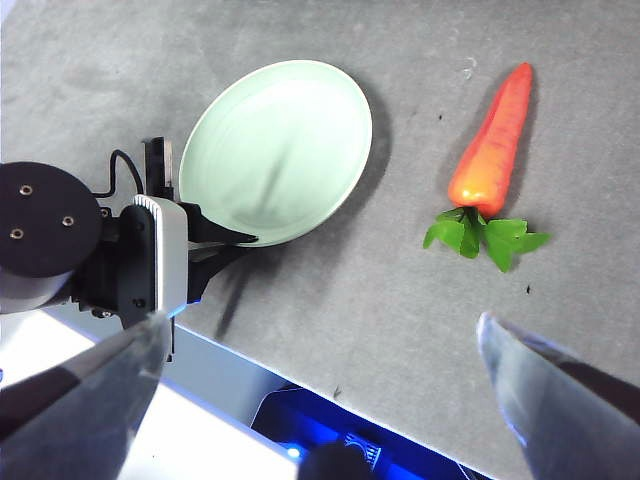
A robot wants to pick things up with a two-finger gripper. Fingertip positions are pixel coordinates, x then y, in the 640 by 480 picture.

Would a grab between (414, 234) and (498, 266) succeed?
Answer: No

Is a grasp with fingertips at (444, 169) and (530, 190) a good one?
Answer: Yes

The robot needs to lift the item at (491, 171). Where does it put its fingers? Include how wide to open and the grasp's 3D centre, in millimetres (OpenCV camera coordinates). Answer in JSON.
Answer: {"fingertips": [[458, 147], [532, 168]], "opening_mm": 59, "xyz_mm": [131, -64, 357]}

